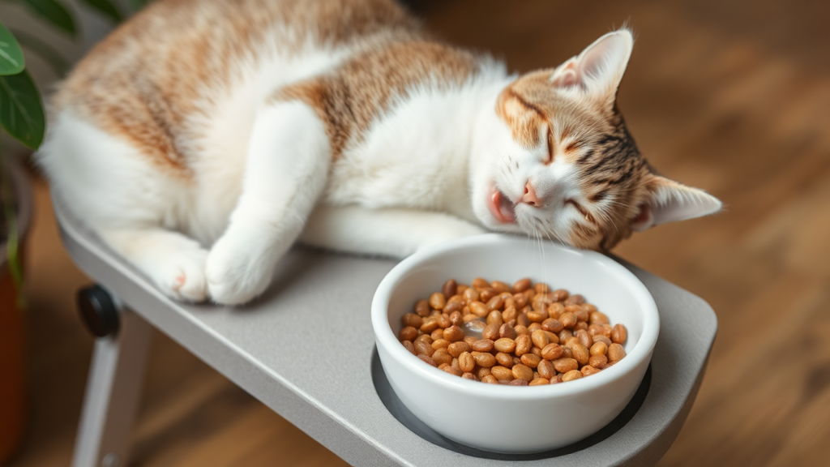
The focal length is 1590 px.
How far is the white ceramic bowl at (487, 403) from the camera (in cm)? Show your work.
Endpoints: (373, 332), (659, 332)
True size ≈ 14.1 cm
Apparent size = 659 - 373 = 286 px
Distance from the camera = focal length * true size / apparent size = 1590 * 14.1 / 286 = 78.4 cm
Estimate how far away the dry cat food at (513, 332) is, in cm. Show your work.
Endpoints: (398, 332), (628, 337)
True size ≈ 11.8 cm
Apparent size = sqrt((628 - 398)^2 + (337 - 332)^2) = 230 px
Distance from the camera = focal length * true size / apparent size = 1590 * 11.8 / 230 = 81.6 cm
